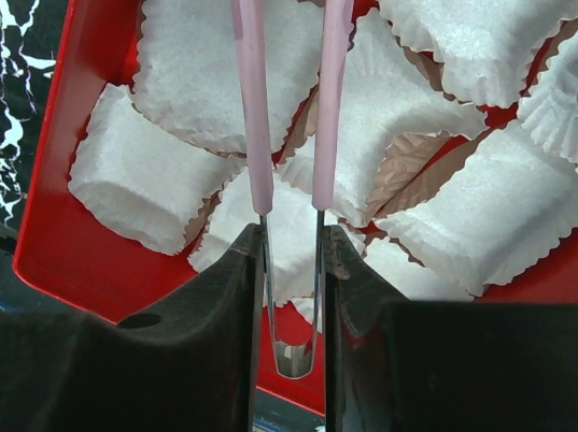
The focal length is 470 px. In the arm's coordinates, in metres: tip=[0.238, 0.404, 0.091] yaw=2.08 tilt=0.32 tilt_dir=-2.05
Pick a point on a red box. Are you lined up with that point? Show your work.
Red box: at (82, 99)
Going straight down, the gripper lands at: (323, 140)
Gap right in the image ≈ -0.083 m
Gap up in the image ≈ 0.027 m
Image right, in the arm's axes = (cos(yaw), sin(yaw)) = (cos(2.08), sin(2.08)) = (-0.487, 0.873)
Image up, in the arm's axes = (-sin(yaw), cos(yaw)) = (-0.873, -0.487)
Move = gap right * image right + gap up * image up = -0.083 * (-0.487, 0.873) + 0.027 * (-0.873, -0.487) = (0.017, -0.086) m
Target = tip + move = (0.238, 0.404) + (0.017, -0.086) = (0.255, 0.318) m
Distance to move = sqrt(0.017^2 + (-0.086)^2) = 0.088 m
Lined up (within 0.02 m)? 0.088 >= 0.02, so no
